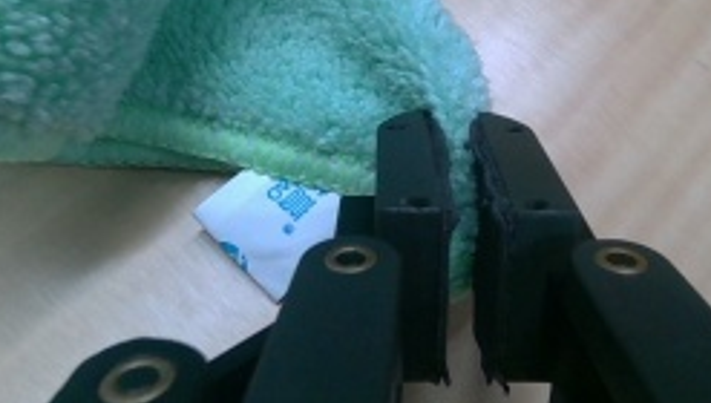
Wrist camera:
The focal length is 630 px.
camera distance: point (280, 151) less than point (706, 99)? yes
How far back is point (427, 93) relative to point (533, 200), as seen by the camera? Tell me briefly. 1.1 inches, approximately.
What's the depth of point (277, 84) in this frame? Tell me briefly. 4.6 inches or so.
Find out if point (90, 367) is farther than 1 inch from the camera yes
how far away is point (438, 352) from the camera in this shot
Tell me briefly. About 3.4 inches from the camera.
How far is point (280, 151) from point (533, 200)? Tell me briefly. Roughly 2.1 inches in a straight line.
